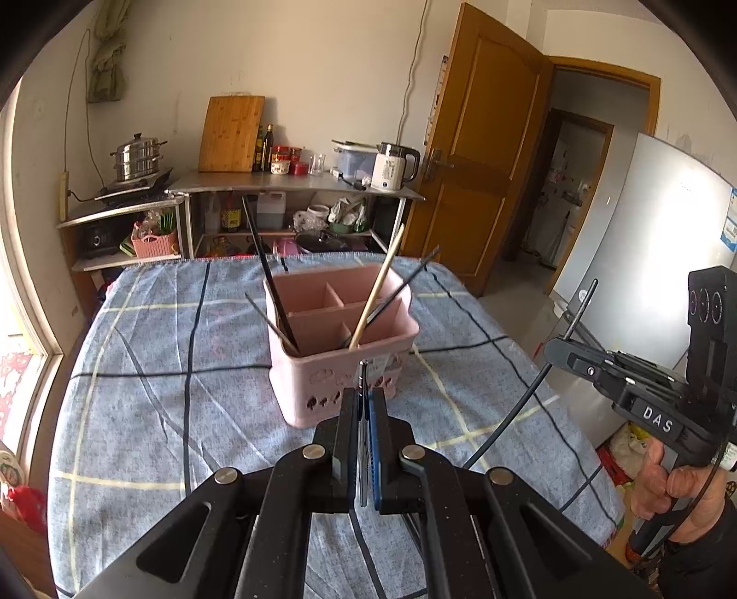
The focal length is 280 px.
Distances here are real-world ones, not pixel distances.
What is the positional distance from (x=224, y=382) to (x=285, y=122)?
1485 millimetres

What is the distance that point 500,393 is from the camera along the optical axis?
0.389 m

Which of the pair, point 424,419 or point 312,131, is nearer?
point 424,419

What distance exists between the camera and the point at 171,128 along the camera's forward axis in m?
0.974

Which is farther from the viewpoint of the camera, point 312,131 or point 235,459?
point 312,131

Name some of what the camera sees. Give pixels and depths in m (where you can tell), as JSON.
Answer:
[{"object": "pink divided utensil holder", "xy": [343, 355], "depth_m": 0.257}, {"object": "thin dark chopstick", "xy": [363, 373]}, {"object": "blue checked tablecloth", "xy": [161, 369], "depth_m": 0.303}, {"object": "fridge", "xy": [645, 240]}, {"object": "wooden door", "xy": [479, 152], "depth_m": 1.296}, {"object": "metal shelf", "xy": [295, 187], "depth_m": 1.089}]

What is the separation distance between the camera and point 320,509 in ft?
0.221

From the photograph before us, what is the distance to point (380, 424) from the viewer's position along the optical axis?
93mm

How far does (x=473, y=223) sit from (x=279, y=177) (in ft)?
3.871

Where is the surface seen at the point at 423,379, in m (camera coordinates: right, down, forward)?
(0.082, 0.081, 0.389)

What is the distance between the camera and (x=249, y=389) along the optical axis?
0.322 meters

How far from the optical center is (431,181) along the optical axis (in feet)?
4.418

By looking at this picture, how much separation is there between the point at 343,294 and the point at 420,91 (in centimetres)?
170.8

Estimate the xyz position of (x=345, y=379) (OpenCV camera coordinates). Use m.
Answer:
(-0.020, 0.058, 0.286)

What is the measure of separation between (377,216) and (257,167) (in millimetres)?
762

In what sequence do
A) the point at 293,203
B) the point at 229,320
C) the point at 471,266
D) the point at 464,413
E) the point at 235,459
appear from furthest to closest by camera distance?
the point at 471,266 > the point at 293,203 > the point at 229,320 > the point at 464,413 > the point at 235,459

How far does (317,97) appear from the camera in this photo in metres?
1.166

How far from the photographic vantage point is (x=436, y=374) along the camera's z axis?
1.302 feet
